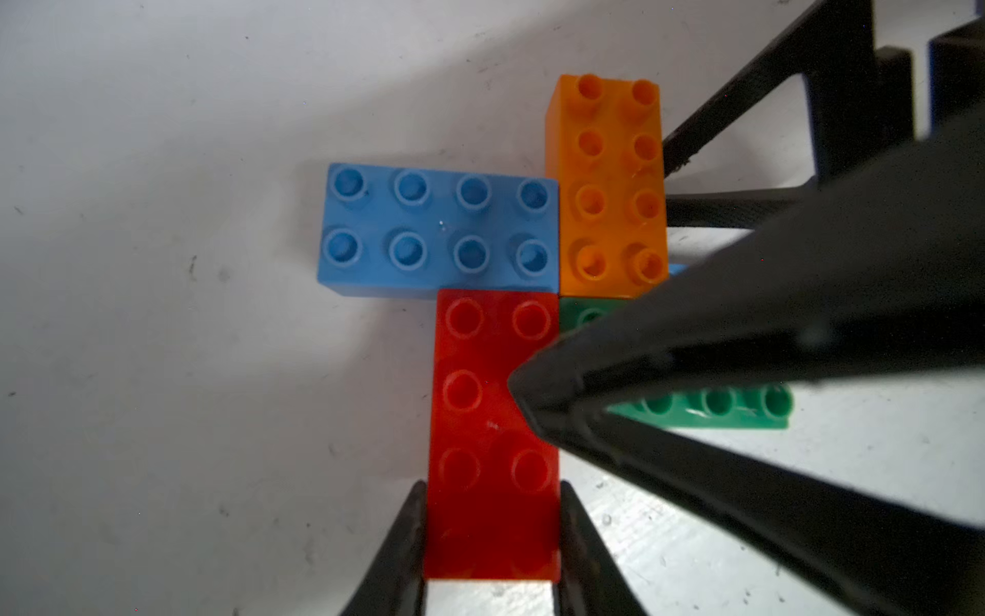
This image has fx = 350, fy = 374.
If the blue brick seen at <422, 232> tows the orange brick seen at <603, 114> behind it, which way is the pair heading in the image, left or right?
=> Left.
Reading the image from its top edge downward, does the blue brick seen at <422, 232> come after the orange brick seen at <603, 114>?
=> Yes.
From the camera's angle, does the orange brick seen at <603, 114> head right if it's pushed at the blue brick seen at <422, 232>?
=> No.
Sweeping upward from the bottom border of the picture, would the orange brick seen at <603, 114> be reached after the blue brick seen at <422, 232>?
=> Yes.
